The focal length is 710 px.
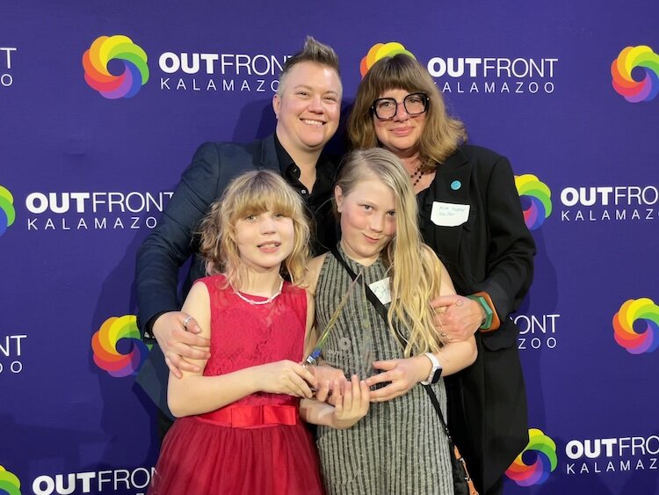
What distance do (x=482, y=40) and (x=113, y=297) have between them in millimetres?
1924

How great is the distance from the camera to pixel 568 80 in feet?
10.4

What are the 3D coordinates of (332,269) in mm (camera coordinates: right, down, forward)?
(10, 71, 2301)

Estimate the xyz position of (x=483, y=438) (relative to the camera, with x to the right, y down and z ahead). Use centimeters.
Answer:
(54, 67, 248)

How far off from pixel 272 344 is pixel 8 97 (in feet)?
5.05

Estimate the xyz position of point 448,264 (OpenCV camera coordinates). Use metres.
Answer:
(0.42, 0.06, 2.50)

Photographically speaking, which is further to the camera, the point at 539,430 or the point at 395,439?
the point at 539,430

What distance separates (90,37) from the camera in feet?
9.29

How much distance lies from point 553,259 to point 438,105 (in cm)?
109

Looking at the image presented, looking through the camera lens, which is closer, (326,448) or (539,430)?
(326,448)

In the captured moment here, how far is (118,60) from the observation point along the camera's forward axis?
286cm

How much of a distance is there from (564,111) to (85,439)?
2.50 m

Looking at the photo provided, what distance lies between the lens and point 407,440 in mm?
2133

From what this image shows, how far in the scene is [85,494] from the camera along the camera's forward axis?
2.96 m

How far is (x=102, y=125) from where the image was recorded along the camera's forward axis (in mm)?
2871

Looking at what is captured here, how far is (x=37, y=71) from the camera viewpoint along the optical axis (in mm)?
2805

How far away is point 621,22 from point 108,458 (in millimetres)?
2936

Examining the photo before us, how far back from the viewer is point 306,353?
225 centimetres

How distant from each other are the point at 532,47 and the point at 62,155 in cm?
205

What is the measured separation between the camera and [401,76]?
247 centimetres

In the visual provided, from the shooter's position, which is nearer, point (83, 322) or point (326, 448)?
point (326, 448)
